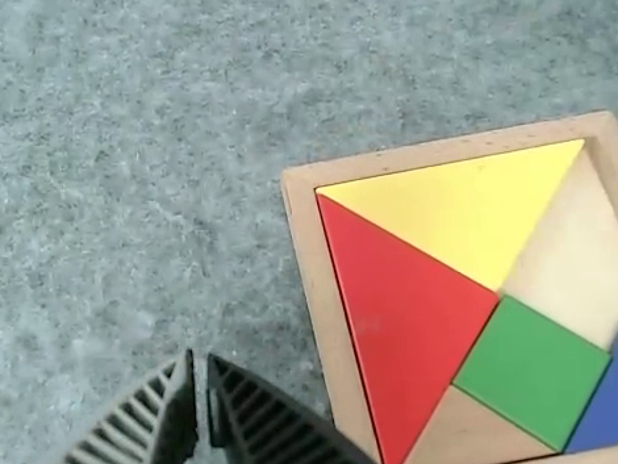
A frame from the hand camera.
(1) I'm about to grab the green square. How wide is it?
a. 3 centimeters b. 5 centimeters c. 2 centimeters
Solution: a. 3 centimeters
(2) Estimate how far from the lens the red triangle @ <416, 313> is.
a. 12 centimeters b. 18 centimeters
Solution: b. 18 centimeters
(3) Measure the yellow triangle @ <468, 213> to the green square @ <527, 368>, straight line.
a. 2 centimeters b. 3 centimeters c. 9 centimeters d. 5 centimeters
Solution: d. 5 centimeters
